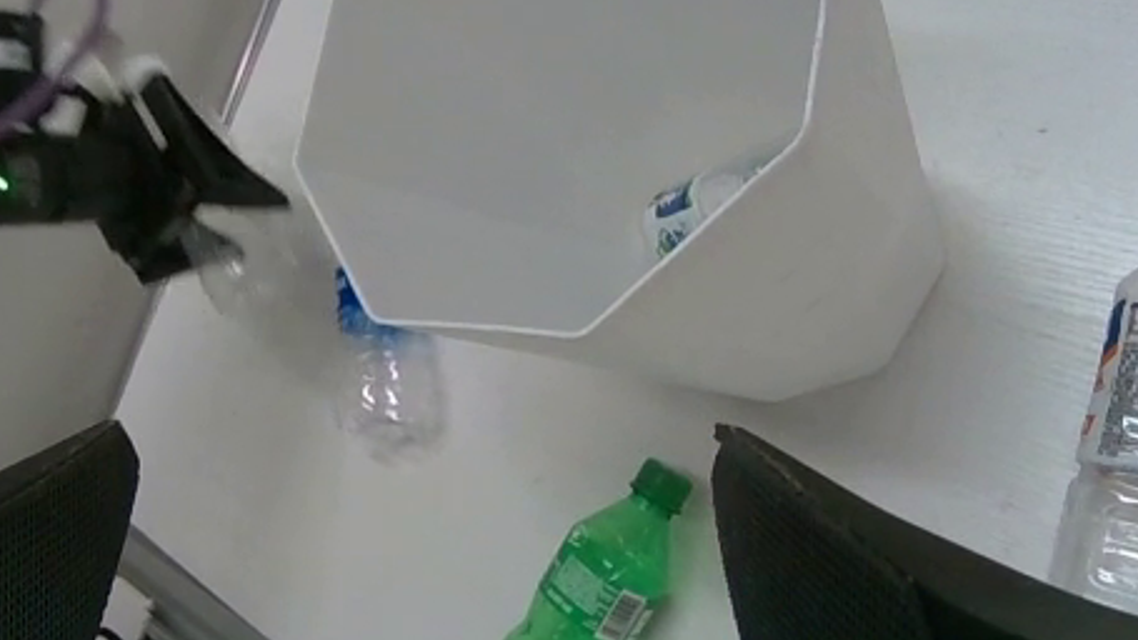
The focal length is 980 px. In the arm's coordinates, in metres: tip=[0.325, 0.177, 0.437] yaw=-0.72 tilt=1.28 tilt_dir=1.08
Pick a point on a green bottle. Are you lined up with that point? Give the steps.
Green bottle: pixel (604, 583)
Spot straight below the gripper: (962, 584)
Gap right in the picture ≈ -0.166 m
Gap up in the picture ≈ 0.003 m
Picture right, in the arm's axes = (cos(yaw), sin(yaw)) = (cos(-0.72), sin(-0.72)) = (0.752, -0.659)
Picture up, in the arm's axes = (-sin(yaw), cos(yaw)) = (0.659, 0.752)
Move = gap right × picture right + gap up × picture up = -0.166 × (0.752, -0.659) + 0.003 × (0.659, 0.752) = (-0.123, 0.112) m
Target = tip + move = (0.325, 0.177) + (-0.123, 0.112) = (0.202, 0.289) m
Length of the move = √((-0.123)² + 0.112²) = 0.166 m
Lined up (within 0.02 m)? 0.166 ≥ 0.02, so no
